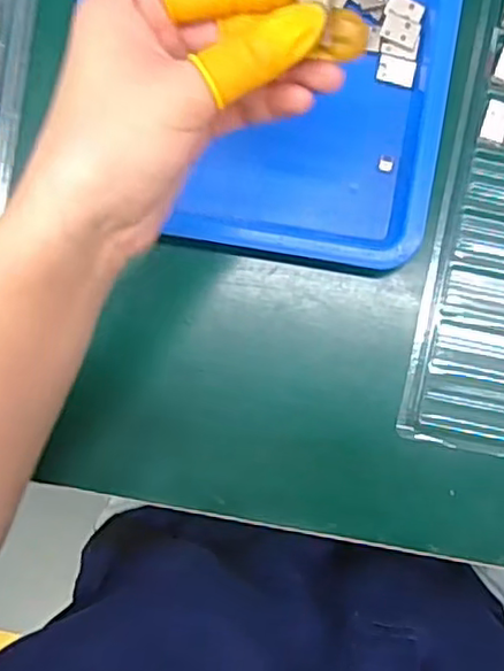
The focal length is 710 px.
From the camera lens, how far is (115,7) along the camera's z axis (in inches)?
10.74

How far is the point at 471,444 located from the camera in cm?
35.9

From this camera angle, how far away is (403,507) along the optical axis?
0.360m

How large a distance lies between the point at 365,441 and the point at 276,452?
4.8cm

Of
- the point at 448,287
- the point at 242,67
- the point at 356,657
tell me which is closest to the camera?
the point at 356,657

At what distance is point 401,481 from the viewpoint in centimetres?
36.2

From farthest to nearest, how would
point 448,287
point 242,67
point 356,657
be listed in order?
1. point 448,287
2. point 242,67
3. point 356,657

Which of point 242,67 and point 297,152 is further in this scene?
point 297,152

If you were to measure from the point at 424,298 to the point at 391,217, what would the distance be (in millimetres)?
44

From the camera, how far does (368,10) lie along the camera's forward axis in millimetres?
362

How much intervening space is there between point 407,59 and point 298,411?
0.600 feet

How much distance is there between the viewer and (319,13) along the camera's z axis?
0.270 metres

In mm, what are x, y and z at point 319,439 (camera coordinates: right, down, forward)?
(37, 57, 373)

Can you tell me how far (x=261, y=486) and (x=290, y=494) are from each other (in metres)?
0.016

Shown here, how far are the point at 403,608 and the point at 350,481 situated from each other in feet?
0.274

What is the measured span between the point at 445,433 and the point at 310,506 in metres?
0.082

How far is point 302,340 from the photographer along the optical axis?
375 millimetres

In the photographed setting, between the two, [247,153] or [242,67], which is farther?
[247,153]

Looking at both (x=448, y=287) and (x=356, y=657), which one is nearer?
(x=356, y=657)

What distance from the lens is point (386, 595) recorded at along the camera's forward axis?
1.022ft

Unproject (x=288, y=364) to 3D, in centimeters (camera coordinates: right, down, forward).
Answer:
(2.1, 1.7, 37.7)

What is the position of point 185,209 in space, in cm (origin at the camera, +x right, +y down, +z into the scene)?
(-2.9, -5.9, 36.8)

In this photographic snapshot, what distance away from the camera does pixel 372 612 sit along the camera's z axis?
280 millimetres
